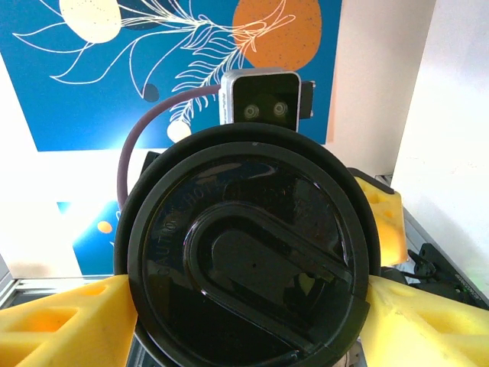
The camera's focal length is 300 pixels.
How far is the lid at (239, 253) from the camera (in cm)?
8.8
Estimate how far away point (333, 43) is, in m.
0.543
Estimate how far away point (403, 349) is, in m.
0.066
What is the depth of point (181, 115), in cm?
60.6
